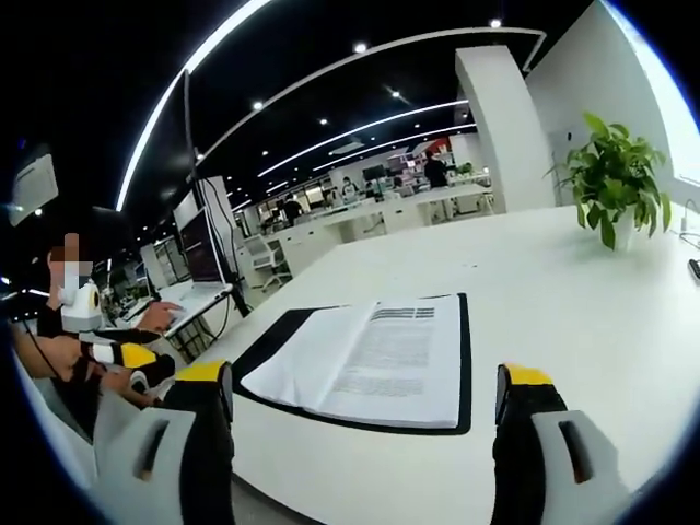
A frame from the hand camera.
Please tell me the depth of the spot at (431, 461) as seen from the camera. Answer in a sentence. Looking through the camera, the spot at (431, 461) is about 0.6 ft away.
How much farther than the spot at (439, 198) is the spot at (315, 112) from the camera? Answer in a sentence. The camera's distance to the spot at (315, 112) is greater than its distance to the spot at (439, 198) by 4.4 ft.
Which is closest to the camera between the spot at (211, 384) and the spot at (376, 73)? Answer in a sentence. Between the spot at (211, 384) and the spot at (376, 73), the one more in the foreground is the spot at (211, 384).
which is deeper the spot at (319, 114) or the spot at (189, 266)
Answer in a sentence. Comparing the spot at (319, 114) with the spot at (189, 266), the object at greater depth is the spot at (319, 114).
